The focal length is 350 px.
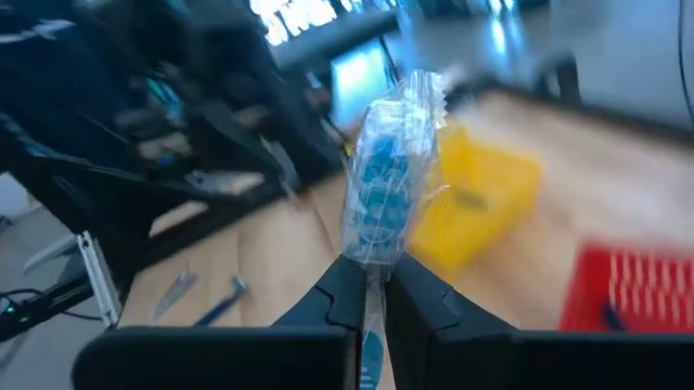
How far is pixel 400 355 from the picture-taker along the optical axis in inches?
3.13

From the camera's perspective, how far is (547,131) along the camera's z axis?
48.7 centimetres

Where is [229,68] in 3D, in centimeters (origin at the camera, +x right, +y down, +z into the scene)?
(-9.3, -10.5, 28.6)

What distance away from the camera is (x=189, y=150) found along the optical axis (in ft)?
0.88

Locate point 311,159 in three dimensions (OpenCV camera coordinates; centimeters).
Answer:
(-5.6, -6.5, 61.3)

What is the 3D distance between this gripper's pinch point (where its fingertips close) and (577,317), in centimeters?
20.4

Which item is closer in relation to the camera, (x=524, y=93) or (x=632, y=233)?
(x=632, y=233)

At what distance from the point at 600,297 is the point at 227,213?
0.53 meters

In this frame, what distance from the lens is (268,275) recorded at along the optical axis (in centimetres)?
46.7

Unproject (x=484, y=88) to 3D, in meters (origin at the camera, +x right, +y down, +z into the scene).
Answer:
(0.257, -0.200, 0.644)

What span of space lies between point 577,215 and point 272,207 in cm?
44.0

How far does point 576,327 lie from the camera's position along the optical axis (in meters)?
0.23

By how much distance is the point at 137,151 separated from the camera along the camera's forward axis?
252 mm

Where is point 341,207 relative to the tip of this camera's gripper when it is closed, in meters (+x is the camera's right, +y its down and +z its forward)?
(-0.015, -0.003, 0.420)

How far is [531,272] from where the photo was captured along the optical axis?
0.33 m

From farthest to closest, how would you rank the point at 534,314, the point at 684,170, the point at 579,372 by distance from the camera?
the point at 684,170 > the point at 534,314 > the point at 579,372

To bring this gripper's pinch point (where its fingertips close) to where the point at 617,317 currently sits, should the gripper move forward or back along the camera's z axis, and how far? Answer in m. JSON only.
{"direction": "forward", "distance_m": 0.150}

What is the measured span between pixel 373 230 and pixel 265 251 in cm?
45.2

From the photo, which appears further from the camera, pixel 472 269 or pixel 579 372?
pixel 472 269

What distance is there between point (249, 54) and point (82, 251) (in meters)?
0.46

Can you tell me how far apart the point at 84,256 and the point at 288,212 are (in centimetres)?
32.2

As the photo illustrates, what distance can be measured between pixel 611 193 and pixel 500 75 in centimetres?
35.3

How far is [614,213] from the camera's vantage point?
34.1cm

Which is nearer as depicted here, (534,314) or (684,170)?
(534,314)

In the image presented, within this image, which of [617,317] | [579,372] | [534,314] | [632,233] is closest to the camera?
[579,372]

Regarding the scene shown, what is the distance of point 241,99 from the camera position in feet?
0.96

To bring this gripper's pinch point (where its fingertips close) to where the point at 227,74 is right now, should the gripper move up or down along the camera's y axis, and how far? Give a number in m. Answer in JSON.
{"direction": "up", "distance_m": 0.119}
